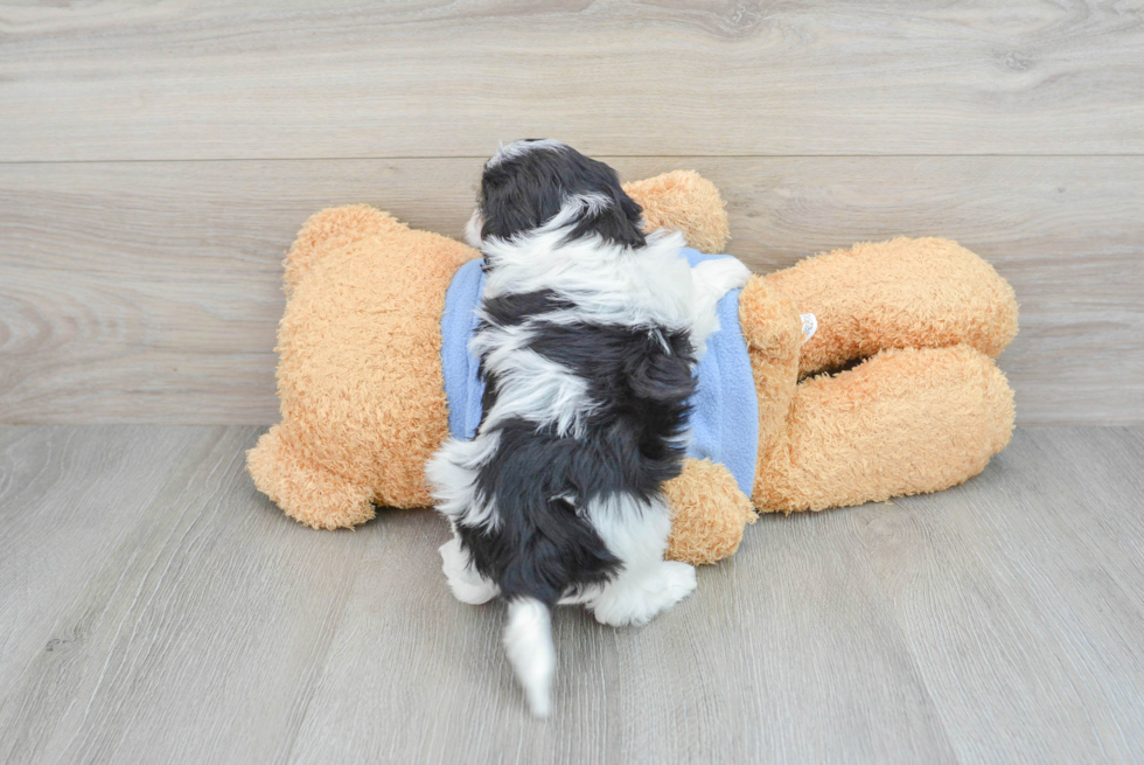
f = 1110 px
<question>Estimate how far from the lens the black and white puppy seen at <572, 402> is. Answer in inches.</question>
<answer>22.0</answer>
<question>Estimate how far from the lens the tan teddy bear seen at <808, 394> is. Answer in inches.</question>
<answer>26.8</answer>
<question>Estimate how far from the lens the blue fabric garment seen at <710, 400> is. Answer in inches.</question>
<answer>24.6</answer>
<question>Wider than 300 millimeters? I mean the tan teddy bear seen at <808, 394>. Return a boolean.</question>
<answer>false</answer>
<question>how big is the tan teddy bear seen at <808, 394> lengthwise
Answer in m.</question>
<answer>0.439</answer>
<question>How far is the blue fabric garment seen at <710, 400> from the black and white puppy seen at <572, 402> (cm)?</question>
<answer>10.3</answer>
